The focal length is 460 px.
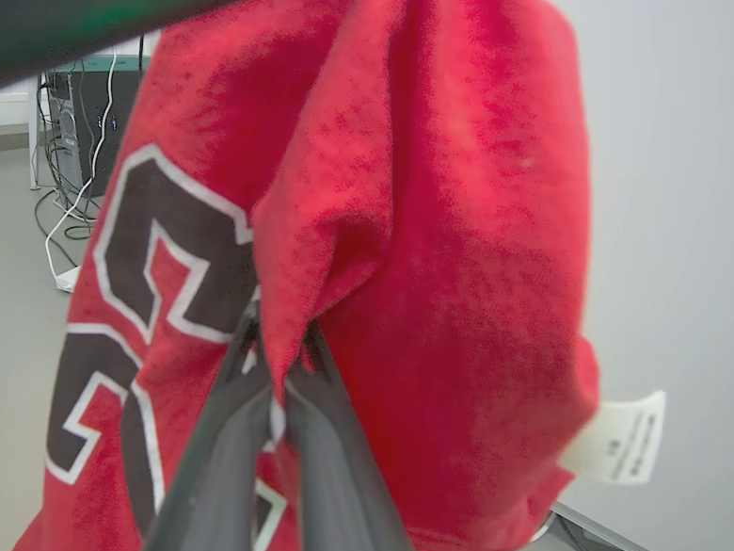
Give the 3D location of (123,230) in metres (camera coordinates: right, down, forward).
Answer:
(-0.059, -0.011, 0.104)

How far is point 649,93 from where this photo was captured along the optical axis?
1.659 ft

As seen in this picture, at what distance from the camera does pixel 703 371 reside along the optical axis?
54.9 centimetres

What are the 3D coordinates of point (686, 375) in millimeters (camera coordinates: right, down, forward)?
(345, 110, 557)

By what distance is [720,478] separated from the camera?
567 mm

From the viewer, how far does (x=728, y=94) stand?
0.476 m

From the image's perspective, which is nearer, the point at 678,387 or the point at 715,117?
the point at 715,117

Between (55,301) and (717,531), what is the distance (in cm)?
126.6

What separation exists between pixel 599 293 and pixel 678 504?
0.274 m

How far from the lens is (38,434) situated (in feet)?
2.194

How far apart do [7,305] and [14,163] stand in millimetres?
1354

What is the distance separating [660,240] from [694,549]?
0.384 meters

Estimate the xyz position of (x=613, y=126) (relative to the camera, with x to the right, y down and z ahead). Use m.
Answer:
(0.251, -0.154, 0.528)

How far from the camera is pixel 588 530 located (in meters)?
0.665

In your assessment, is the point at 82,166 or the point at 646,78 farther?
the point at 82,166

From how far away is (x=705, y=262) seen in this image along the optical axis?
52.2 cm

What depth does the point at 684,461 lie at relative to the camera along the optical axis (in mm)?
582

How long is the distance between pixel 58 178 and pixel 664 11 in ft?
6.181

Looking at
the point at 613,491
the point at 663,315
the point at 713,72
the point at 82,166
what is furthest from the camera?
the point at 82,166

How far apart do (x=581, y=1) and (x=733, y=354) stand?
1.293 feet

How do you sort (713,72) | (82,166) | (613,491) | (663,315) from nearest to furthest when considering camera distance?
(713,72)
(663,315)
(613,491)
(82,166)

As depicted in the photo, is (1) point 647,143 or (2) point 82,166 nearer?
(1) point 647,143

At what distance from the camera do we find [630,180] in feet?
1.752
